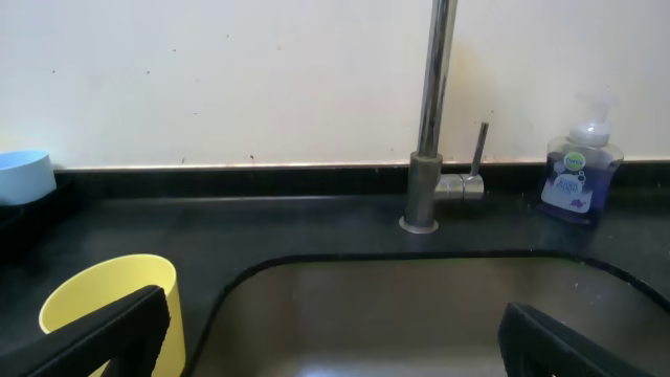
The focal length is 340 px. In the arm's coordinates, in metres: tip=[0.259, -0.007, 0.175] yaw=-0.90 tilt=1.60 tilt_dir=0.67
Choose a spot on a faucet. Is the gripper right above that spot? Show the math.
Faucet: at (429, 125)
Going straight down, the gripper lands: below the picture
Error right in the picture ~ 0.099 m
Error up in the picture ~ 0.308 m
Picture right, in the arm's axes = (cos(yaw), sin(yaw)) = (cos(-0.90), sin(-0.90)) = (0.622, -0.783)
Picture up, in the arm's axes = (-sin(yaw), cos(yaw)) = (0.783, 0.622)
Move = error right * picture right + error up * picture up = 0.099 * (0.622, -0.783) + 0.308 * (0.783, 0.622) = (0.303, 0.114) m
Target = tip + move = (0.259, -0.007) + (0.303, 0.114) = (0.562, 0.107) m
Length of the move = sqrt(0.303**2 + 0.114**2) = 0.324 m
Lined up (within 0.02 m)? 0.324 >= 0.02, so no
